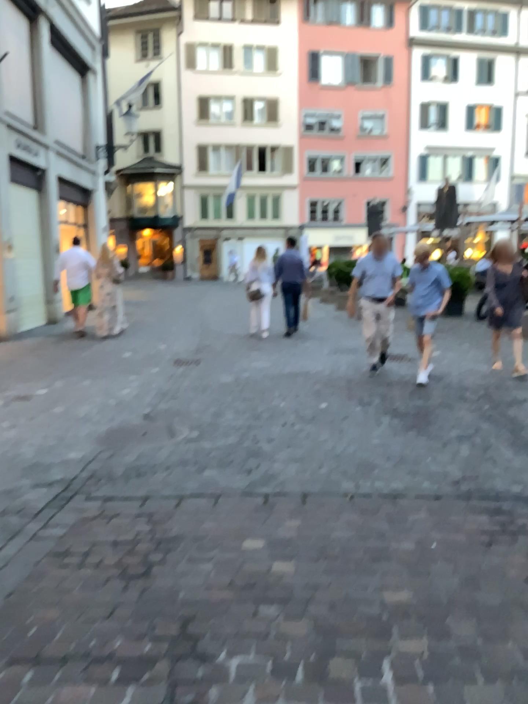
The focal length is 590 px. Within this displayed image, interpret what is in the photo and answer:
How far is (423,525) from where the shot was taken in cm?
282

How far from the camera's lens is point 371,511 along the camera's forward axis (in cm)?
299

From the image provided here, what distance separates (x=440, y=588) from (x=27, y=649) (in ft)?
4.97

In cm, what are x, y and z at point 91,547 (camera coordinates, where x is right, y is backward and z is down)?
(-80, -273, 94)

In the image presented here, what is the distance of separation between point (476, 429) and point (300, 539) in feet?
7.07

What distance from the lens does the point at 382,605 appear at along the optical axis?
2164 millimetres

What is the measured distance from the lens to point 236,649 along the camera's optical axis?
1951 mm

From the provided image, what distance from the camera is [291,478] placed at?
3.47 metres

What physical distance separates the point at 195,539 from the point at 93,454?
1.59 m

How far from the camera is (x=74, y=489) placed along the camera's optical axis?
3.46 m

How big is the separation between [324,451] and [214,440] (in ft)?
2.73

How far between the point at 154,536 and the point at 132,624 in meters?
0.69

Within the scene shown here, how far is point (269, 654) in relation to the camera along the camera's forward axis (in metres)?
1.92

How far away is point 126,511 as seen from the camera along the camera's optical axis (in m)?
3.11

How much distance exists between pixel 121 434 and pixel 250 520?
1.88 m

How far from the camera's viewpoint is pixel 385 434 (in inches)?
167

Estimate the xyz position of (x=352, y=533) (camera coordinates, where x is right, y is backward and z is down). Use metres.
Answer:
(0.41, -2.74, 0.88)

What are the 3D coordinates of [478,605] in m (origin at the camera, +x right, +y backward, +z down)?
(0.79, -2.17, 0.96)
